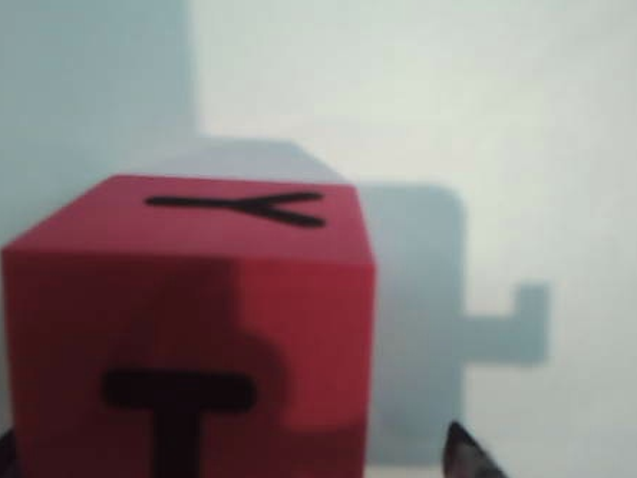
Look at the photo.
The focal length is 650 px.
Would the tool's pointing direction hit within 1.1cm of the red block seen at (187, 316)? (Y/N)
N
